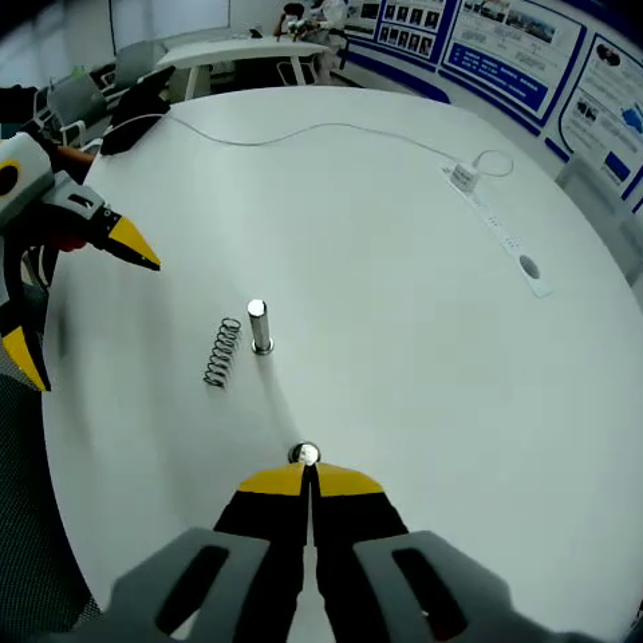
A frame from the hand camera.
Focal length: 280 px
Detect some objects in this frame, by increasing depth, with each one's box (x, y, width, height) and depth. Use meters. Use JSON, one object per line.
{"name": "black metal spring", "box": [204, 317, 37, 71], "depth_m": 0.204}
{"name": "white power strip", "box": [439, 163, 113, 134], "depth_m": 0.307}
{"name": "white power adapter", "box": [450, 162, 30, 32], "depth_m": 0.336}

